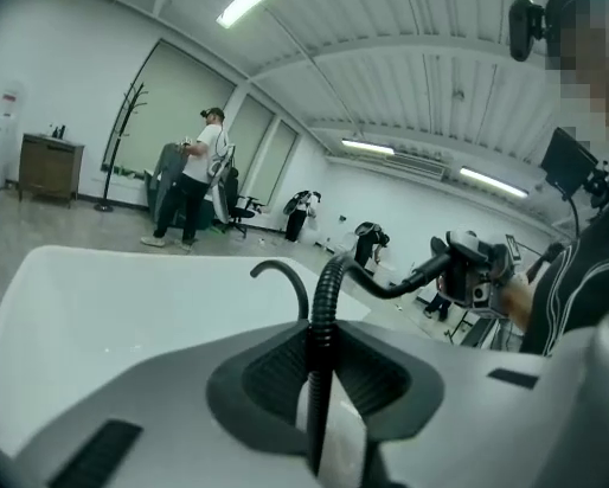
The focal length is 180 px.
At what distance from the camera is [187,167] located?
1504 millimetres

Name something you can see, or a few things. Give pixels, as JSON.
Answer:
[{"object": "hose", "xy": [322, 322]}]

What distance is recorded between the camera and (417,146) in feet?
8.28

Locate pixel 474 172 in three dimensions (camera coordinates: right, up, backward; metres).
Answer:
(2.470, 1.034, -1.826)

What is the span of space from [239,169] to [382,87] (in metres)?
2.73

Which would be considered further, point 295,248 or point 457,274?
point 295,248

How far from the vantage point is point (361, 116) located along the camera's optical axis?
2.51 m

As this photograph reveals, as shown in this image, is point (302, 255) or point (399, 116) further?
point (302, 255)

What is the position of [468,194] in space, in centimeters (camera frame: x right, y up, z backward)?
(318.2, 93.5, -258.1)

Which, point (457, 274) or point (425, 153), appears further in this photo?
point (425, 153)

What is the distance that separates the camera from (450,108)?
53.40 inches

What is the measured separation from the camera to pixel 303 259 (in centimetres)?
321.7

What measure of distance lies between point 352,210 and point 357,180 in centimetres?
77.0

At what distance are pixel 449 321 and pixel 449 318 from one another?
0.07m

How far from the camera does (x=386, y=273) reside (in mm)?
3127

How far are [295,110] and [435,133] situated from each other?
2.62 metres

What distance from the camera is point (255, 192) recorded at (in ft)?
11.95

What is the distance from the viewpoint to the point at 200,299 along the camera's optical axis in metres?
0.76
